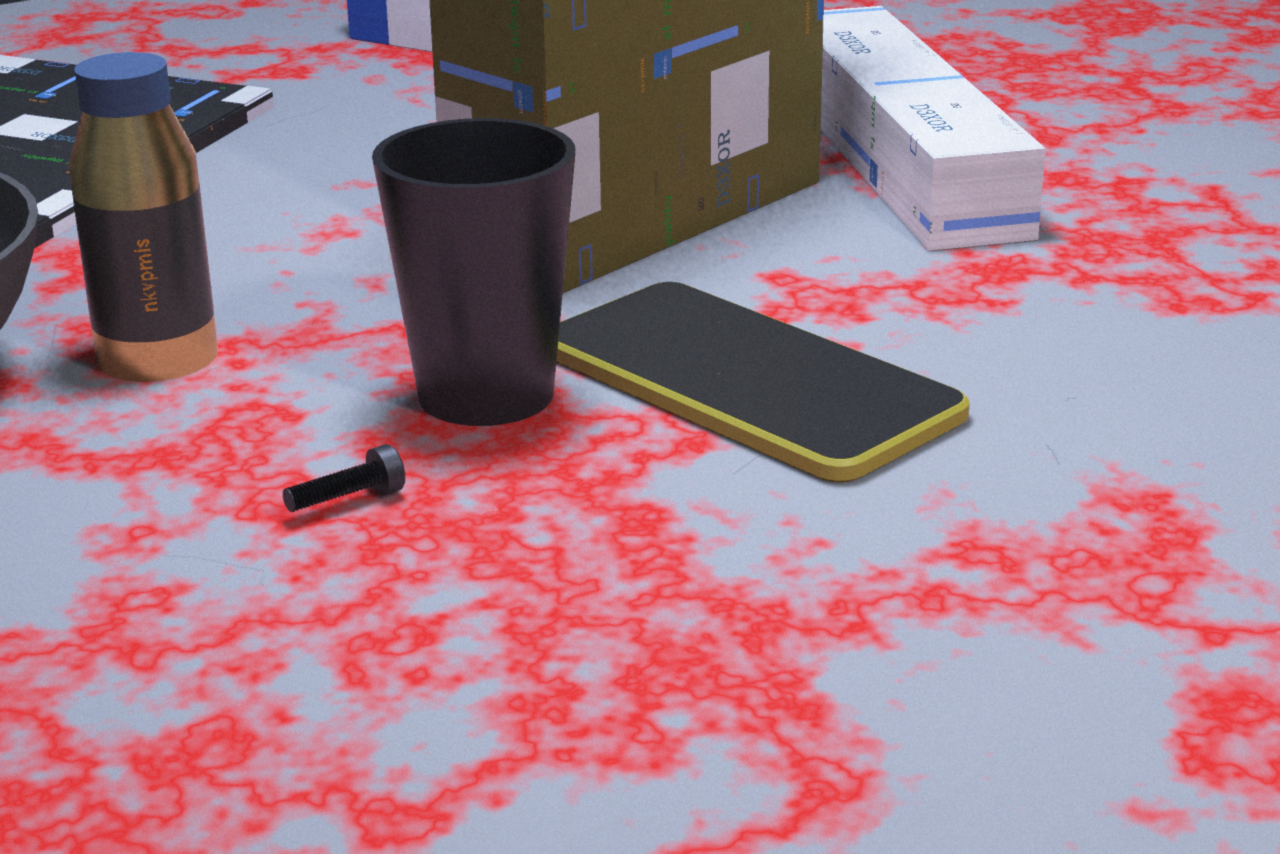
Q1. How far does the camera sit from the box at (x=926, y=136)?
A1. Maybe 83.9 centimeters.

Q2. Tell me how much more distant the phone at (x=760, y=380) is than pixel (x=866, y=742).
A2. It's 17.0 centimeters deeper.

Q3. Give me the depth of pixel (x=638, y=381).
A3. 72.1 centimeters from the camera.

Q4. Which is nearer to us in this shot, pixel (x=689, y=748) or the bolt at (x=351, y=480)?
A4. Pixel (x=689, y=748), by the look of it.

